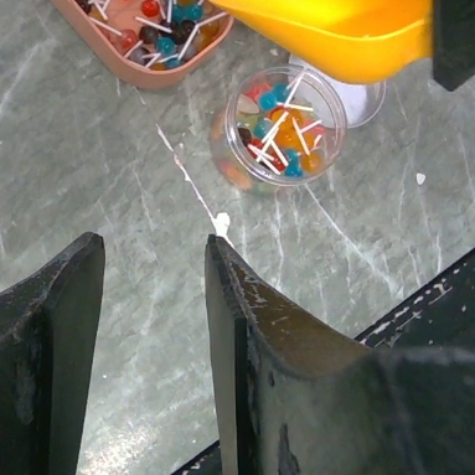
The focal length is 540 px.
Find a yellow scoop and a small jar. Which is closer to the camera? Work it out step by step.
Yellow scoop: at (349, 21), depth ≈ 28.8 cm
Small jar: at (279, 124), depth ≈ 36.8 cm
Comparison: 28.8 < 36.8
Closer: yellow scoop
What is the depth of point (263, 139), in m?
0.364
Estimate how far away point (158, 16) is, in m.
0.410
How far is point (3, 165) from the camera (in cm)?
37.6
